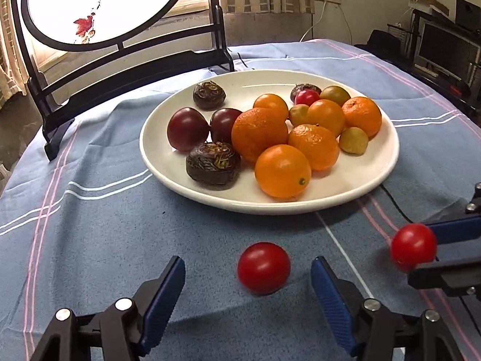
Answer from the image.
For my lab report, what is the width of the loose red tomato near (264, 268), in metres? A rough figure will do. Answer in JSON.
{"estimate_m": 0.03}
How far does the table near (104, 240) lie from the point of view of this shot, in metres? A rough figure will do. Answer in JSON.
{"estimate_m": 0.15}
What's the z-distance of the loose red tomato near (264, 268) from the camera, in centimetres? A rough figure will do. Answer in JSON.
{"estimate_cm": 12}
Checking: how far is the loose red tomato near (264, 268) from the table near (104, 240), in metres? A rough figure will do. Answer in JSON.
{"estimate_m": 0.13}
